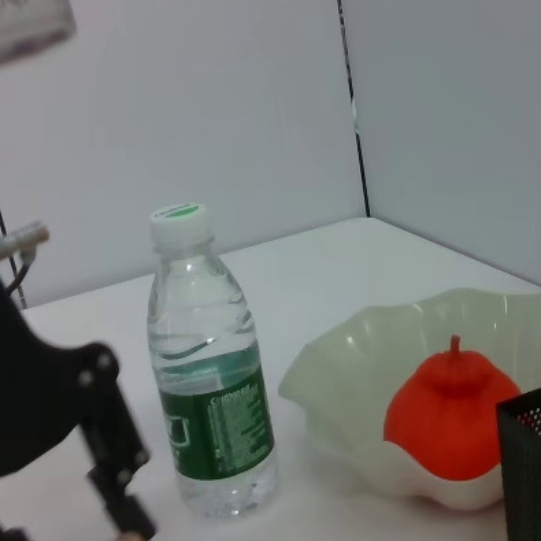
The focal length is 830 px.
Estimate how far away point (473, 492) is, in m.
0.415
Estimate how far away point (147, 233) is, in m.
0.903
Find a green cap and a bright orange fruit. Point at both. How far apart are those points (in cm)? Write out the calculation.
Green cap: pixel (182, 230), depth ≈ 43.9 cm
Bright orange fruit: pixel (451, 417), depth ≈ 45.1 cm
Offset in the image plane ≈ 17.6 cm
Depth offset = 45.1 − 43.9 = 1.2 cm
Total distance = √(offset in the image plane² + depth offset²) = √(17.6² + 1.2²) = 17.6 cm
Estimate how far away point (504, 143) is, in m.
0.724
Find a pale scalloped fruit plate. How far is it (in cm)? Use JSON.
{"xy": [359, 365], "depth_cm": 57.1}
